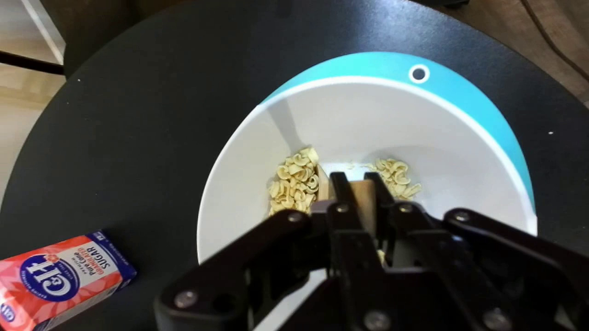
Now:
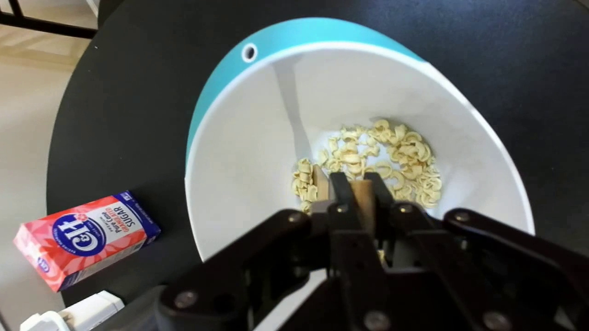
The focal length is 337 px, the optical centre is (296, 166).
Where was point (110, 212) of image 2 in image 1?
[83, 252]
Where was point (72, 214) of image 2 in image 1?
[41, 255]
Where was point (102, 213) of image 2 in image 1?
[74, 254]
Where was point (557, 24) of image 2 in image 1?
[519, 82]
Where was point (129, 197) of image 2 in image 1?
[103, 237]
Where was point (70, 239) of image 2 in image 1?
[40, 282]
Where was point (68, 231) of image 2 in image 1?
[37, 273]
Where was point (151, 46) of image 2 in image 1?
[143, 83]
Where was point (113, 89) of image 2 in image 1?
[94, 123]
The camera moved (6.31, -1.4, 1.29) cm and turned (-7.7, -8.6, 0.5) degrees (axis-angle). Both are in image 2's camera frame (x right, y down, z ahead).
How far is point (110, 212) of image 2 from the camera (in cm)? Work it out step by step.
In image 1: (83, 252)
Lens distortion: small
With the camera's turn undone = (83, 252) rotated by (7.7, 8.6, -0.5) degrees = (153, 202)
Parallax in x = 153 − 110 = 43 px
Pixels from centre = 153 − 296 = -143 px
Depth = (focal length × move right − pixels from centre × move ahead) ÷ parallax = (337 × 6.31 − (-143) × 1.29) ÷ 43 = (2126.47 − (-184.47)) ÷ 43 = 2310.94 ÷ 43 = 53.7 cm
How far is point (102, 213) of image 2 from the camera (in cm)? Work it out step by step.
In image 1: (74, 254)
Lens distortion: small
With the camera's turn undone = (74, 254) rotated by (7.7, 8.6, -0.5) degrees = (145, 203)
Parallax in x = 145 − 102 = 43 px
Pixels from centre = 145 − 296 = -151 px
Depth = (focal length × move right − pixels from centre × move ahead) ÷ parallax = (337 × 6.31 − (-151) × 1.29) ÷ 43 = (2126.47 − (-194.79)) ÷ 43 = 2321.26 ÷ 43 = 54.0 cm
